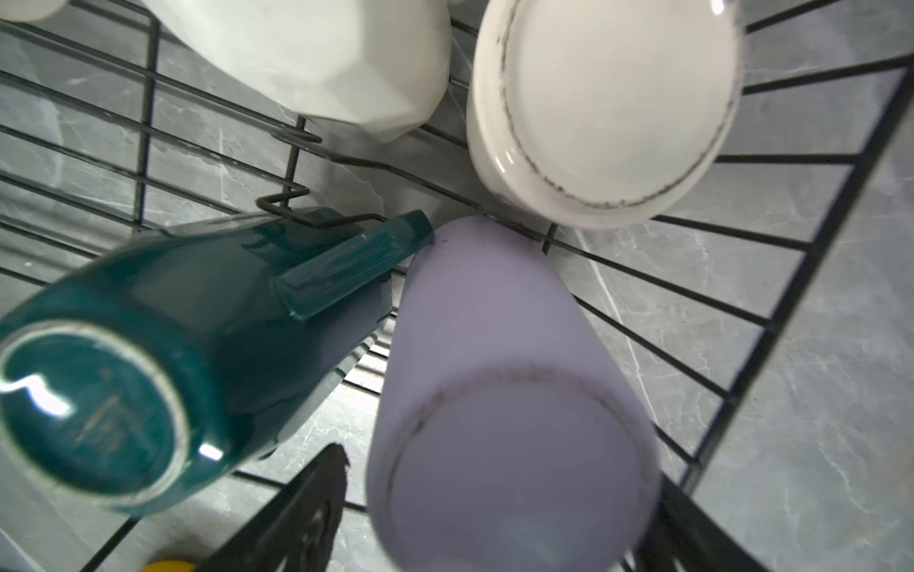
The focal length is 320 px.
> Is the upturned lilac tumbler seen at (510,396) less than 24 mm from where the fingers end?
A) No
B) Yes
A) No
